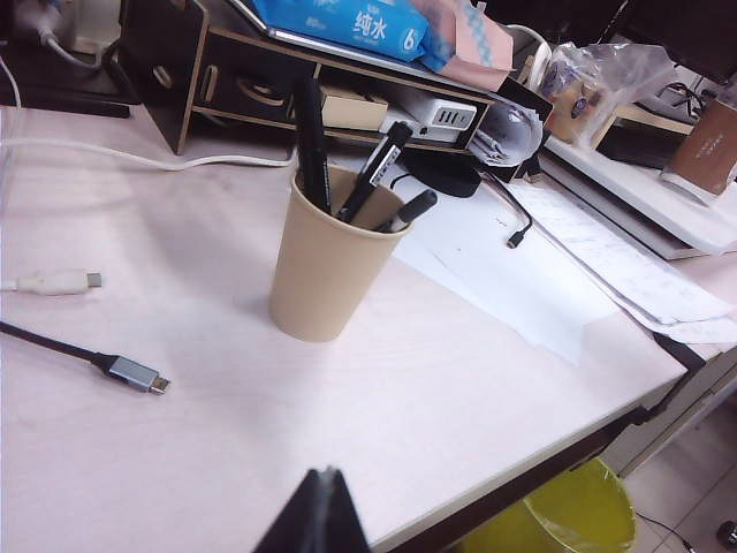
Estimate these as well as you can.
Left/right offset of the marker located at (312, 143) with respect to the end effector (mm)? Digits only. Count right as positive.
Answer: -29
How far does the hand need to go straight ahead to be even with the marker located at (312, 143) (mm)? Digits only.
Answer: 222
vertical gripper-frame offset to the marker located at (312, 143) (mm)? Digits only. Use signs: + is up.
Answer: +5
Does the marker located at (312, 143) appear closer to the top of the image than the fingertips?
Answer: yes
